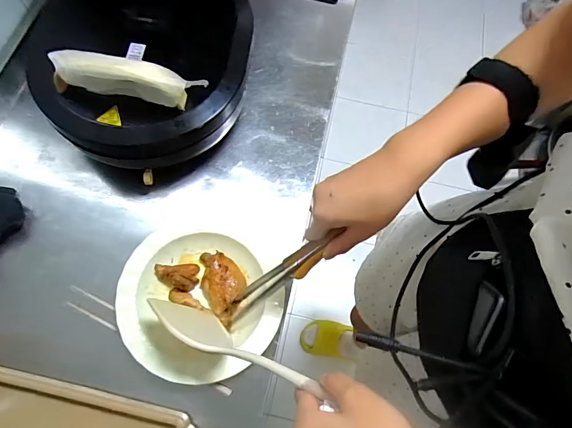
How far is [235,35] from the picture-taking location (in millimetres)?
515

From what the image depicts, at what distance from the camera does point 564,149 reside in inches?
12.85

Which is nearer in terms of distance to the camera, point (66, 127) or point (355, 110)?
point (66, 127)

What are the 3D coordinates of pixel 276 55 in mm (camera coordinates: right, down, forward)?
(-16, -268, 634)

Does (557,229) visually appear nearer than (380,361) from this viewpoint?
Yes

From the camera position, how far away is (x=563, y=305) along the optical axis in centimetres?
24.4

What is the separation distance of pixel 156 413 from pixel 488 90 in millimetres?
465

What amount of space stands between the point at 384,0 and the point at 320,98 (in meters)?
1.376

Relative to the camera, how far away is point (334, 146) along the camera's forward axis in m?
1.364

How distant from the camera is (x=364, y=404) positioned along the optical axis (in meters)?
0.229

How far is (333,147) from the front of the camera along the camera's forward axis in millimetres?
1373

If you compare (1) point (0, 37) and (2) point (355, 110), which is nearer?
(1) point (0, 37)

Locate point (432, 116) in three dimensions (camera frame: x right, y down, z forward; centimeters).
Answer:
(12.2, -8.2, 31.3)

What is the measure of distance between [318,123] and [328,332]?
29.65 inches

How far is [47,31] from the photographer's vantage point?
550 mm

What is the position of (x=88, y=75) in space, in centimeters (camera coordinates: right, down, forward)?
(-21.7, -15.3, 41.1)

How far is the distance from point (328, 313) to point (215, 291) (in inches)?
33.32

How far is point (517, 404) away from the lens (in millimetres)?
255

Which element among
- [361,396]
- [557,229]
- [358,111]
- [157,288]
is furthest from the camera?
[358,111]

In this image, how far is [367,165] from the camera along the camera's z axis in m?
0.323

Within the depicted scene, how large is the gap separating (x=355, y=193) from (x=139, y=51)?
359 millimetres

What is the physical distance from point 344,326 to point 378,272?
2.079 ft

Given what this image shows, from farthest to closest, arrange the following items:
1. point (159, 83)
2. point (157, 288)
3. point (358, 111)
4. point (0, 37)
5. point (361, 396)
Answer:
point (358, 111) > point (0, 37) > point (157, 288) > point (159, 83) > point (361, 396)
